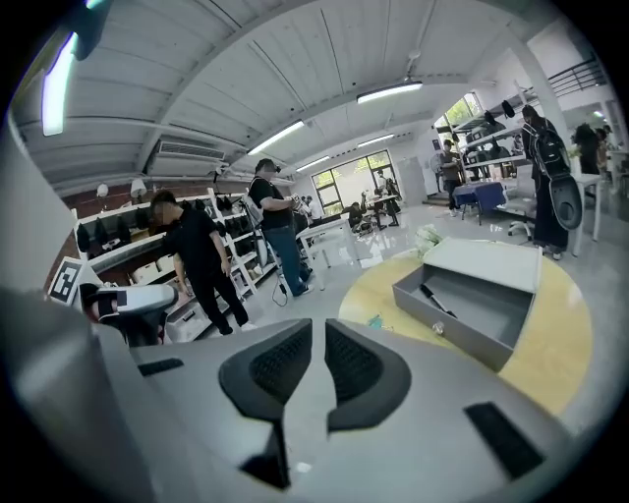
I want to know how far the clips at pixel (373, 321) is from the camera. Answer in meters. 0.27 meters or so.
How far is the pen at pixel (430, 295) from where the picture was taken? Answer in meters. Roughly 0.25 meters from the viewpoint.
Now find how far the clips at pixel (373, 321) is from the pen at pixel (430, 295). Answer in meters. About 0.13 meters, straight-line.
